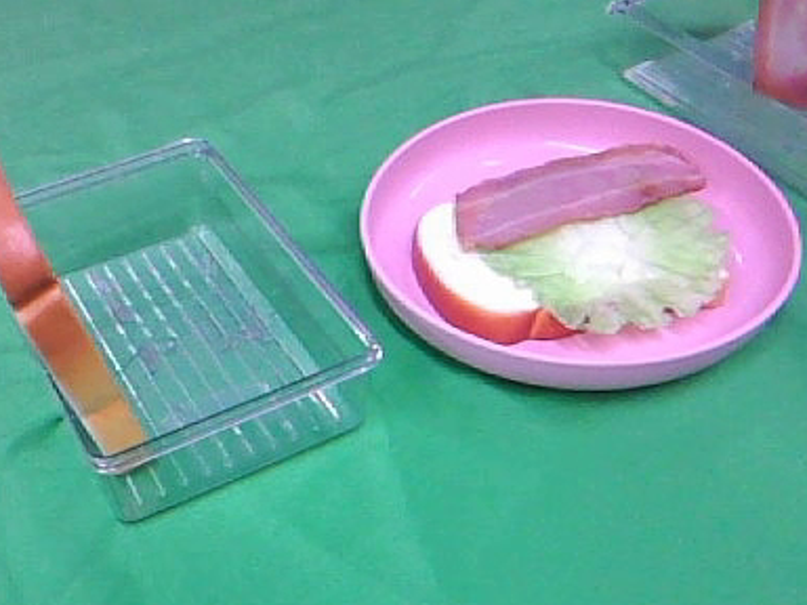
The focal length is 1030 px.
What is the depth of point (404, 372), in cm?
49.6
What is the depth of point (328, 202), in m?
0.588
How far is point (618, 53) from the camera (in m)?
0.676
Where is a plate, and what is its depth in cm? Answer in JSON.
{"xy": [492, 139], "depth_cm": 58.3}
